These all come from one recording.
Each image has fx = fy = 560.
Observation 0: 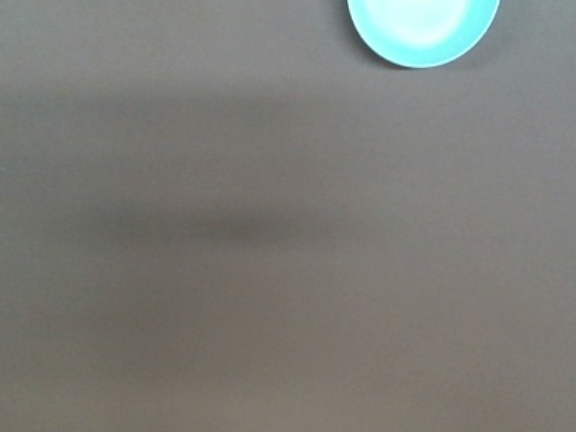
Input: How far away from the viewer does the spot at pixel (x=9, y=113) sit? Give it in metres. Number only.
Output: 0.546
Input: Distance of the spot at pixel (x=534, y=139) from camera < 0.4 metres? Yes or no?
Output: no
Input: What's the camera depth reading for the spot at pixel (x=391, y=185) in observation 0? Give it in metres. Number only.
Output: 0.532
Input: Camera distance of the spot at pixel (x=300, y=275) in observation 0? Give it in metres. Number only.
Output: 0.570
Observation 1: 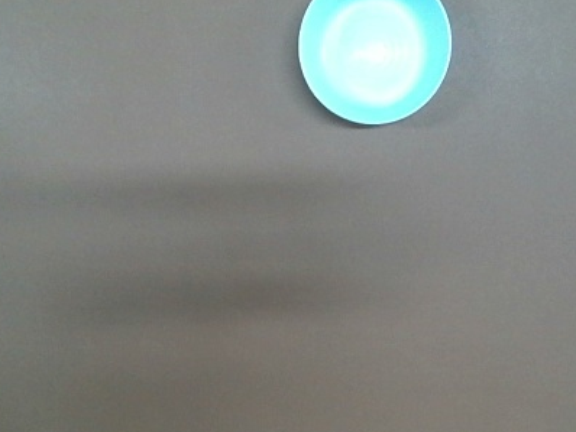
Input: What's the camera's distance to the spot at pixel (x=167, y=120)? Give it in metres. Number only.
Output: 0.517
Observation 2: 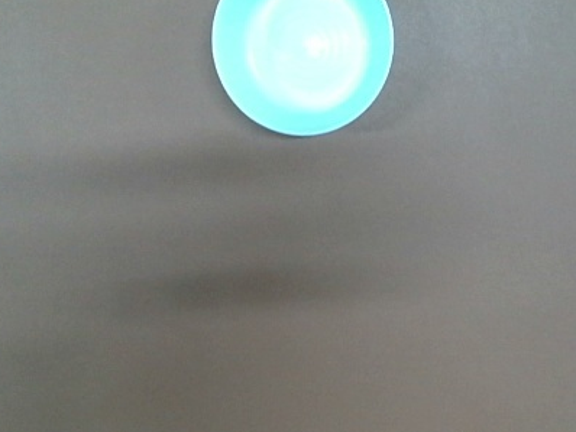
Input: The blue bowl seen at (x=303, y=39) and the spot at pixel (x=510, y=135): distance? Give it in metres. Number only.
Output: 0.172
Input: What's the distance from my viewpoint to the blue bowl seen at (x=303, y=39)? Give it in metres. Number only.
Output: 0.418
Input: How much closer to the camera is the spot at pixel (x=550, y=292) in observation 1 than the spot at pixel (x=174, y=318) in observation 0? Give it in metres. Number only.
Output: 0.090
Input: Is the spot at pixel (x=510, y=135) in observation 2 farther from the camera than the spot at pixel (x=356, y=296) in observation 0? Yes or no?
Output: no
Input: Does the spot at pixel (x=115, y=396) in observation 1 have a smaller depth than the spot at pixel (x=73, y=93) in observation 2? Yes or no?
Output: no
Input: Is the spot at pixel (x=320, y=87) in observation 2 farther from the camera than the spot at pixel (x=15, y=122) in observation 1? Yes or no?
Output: no
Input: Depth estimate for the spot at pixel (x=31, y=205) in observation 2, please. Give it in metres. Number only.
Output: 0.469
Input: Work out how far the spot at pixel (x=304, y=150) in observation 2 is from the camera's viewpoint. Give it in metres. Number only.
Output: 0.439
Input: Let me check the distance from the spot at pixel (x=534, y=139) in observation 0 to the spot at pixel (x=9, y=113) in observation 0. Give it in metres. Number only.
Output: 0.489
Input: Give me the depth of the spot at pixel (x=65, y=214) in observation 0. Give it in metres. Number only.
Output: 0.573
